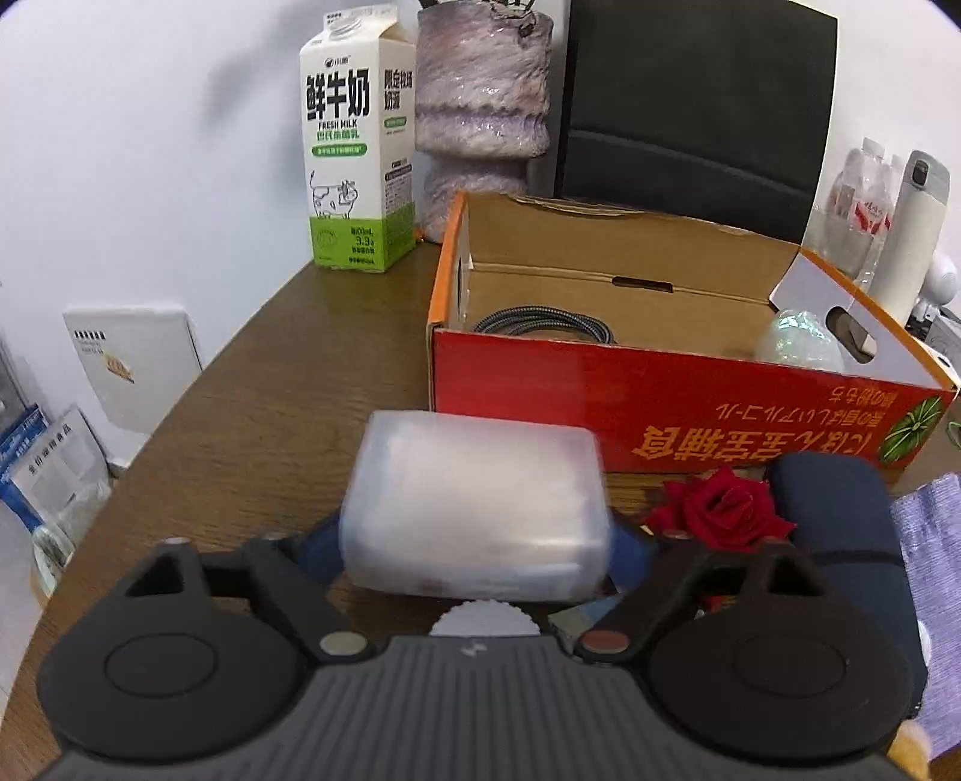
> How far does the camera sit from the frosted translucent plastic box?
It's 0.133 metres away.
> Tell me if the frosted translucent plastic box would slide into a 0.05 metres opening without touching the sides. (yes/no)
no
